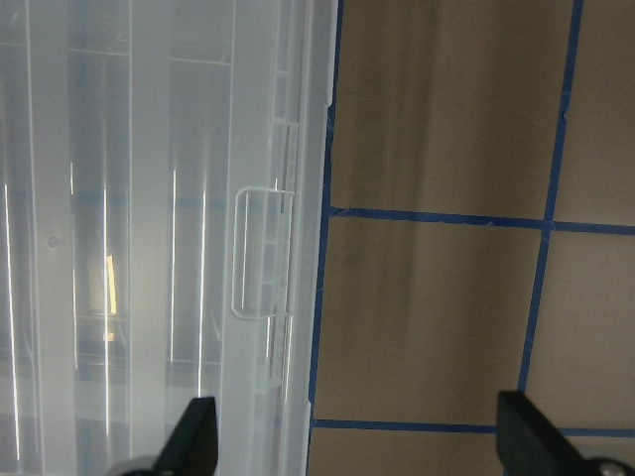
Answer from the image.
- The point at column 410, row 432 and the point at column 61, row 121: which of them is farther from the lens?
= point at column 410, row 432
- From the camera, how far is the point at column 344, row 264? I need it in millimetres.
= 485
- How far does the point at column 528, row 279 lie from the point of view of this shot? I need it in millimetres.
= 497
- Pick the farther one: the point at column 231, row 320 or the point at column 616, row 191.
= point at column 616, row 191
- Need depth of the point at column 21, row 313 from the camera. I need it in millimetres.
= 416
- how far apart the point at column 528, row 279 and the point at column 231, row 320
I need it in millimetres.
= 316
